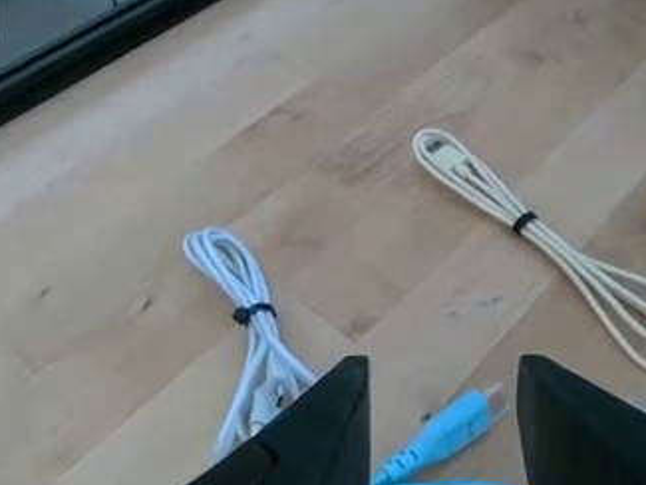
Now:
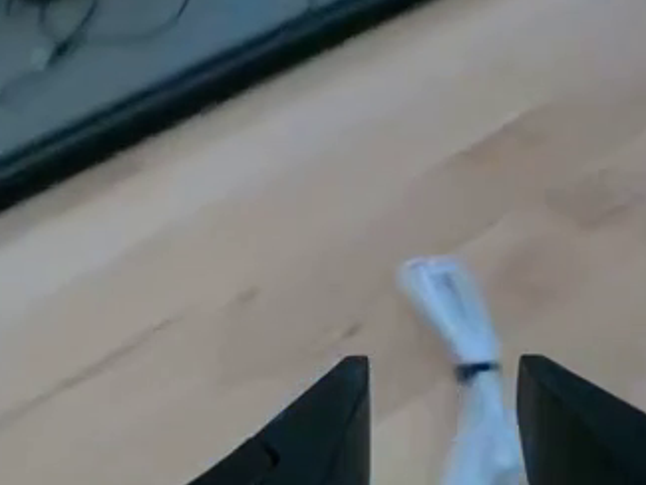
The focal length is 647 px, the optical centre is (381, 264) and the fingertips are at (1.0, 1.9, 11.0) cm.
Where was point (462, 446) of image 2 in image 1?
[246, 372]
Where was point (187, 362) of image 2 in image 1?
out of view
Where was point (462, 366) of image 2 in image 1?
[237, 312]
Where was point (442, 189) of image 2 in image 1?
[219, 171]
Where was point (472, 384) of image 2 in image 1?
[249, 325]
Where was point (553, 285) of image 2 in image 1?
[320, 234]
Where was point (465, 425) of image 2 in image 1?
[249, 357]
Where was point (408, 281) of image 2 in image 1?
[189, 251]
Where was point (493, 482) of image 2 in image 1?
[271, 390]
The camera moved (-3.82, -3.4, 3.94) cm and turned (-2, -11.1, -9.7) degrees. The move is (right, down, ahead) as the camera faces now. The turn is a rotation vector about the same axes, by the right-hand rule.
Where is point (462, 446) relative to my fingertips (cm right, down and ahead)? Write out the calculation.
Same point in image 1: (246, 372)
Lens distortion: small
With the camera's turn undone = (246, 372) rotated by (2, 11.1, 9.7) degrees = (359, 334)
Parallax in y = 334 - 446 = -112 px
Pixels from centre = 334 - 264 = 70 px
Depth = (focal length × move down - pixels from centre × move ahead) / parallax = (647 × (-3.4) - 70 × 3.94) / (-112) = (-2199.8 - 275.8) / (-112) = -2475.6 / (-112) = 22.1 cm
Right of the camera = (x - centre x) × depth / focal length = (462 - 381) × 22.1 / 647 = 2.8 cm
Down from the camera = (y - centre y) × depth / focal length = (446 - 264) × 22.1 / 647 = 6.2 cm
From the fingertips = (right, down, depth) - fingertips = (2.8, 6.2, 22.1) - (1.0, 1.9, 11.0) = (1.8, 4.3, 11.1) cm
Between the fingers? no
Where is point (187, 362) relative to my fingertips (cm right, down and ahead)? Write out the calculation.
Same point in image 1: out of view, so can't triangulate
Depth by eye ≈ 27.2 cm
Right of the camera = (x - centre x) × depth / focal length = (187 - 381) × 27.2 / 647 = -8.2 cm
Down from the camera = (y - centre y) × depth / focal length = (362 - 264) × 27.2 / 647 = 4.1 cm
From the fingertips = (right, down, depth) - fingertips = (-8.2, 4.1, 27.2) - (1.0, 1.9, 11.0) = (-9.2, 2.2, 16.2) cm
Between the fingers? no
